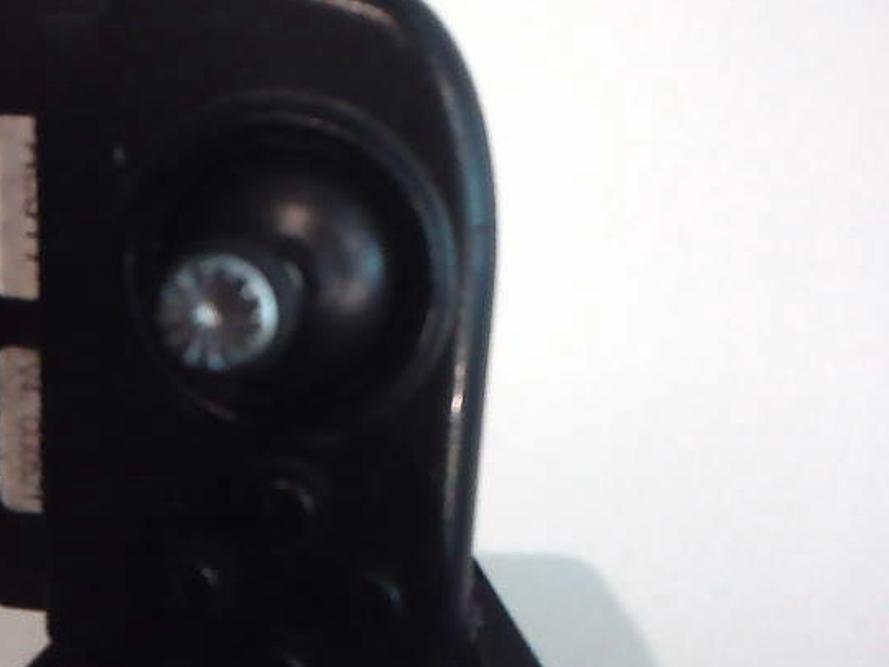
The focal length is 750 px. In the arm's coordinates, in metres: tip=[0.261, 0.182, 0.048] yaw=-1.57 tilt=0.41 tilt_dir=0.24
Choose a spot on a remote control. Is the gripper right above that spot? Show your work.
Remote control: pixel (81, 455)
Going straight down, the gripper lands at: (301, 593)
Offset right in the picture ≈ -0.021 m
Offset up in the picture ≈ 0.024 m
Picture right, in the arm's axes = (cos(yaw), sin(yaw)) = (cos(-1.57), sin(-1.57)) = (0.001, -1.000)
Picture up, in the arm's axes = (-sin(yaw), cos(yaw)) = (1.000, 0.001)
Move = offset right × picture right + offset up × picture up = -0.021 × (0.001, -1.000) + 0.024 × (1.000, 0.001) = (0.024, 0.021) m
Target = tip + move = (0.261, 0.182) + (0.024, 0.021) = (0.285, 0.203) m
Length of the move = √(0.024² + 0.021²) = 0.032 m
Lined up (within 0.02 m)? 0.032 ≥ 0.02, so no
